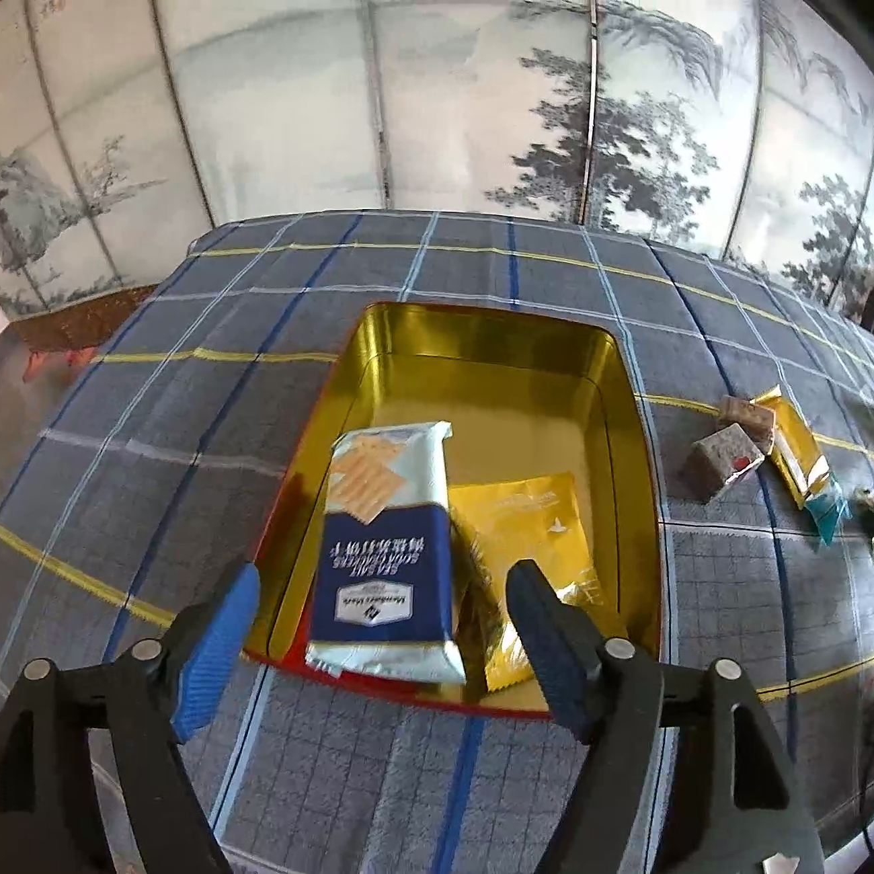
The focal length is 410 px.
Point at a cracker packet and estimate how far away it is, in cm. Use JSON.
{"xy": [382, 617], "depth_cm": 14.3}
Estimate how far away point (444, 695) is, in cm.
13.7
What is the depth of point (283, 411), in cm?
28.5
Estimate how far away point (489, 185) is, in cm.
80.7
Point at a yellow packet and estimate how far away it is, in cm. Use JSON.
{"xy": [505, 523], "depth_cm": 17.4}
